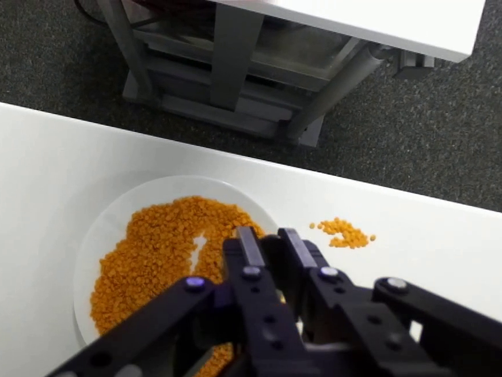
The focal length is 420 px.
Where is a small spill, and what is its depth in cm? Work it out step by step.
Location: (346, 234)
Opposite edges: (335, 246), (347, 221)
Size in pixels = sqrt((347 - 335)^2 + (246 - 221)^2) = 28 px
Real size: about 2.4 cm
Depth = focal length * real size / size in pixels = 420 * 2.4 / 28 = 36.0 cm
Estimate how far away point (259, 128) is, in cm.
118.4
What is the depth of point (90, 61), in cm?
125.0
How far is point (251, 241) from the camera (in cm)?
15.3
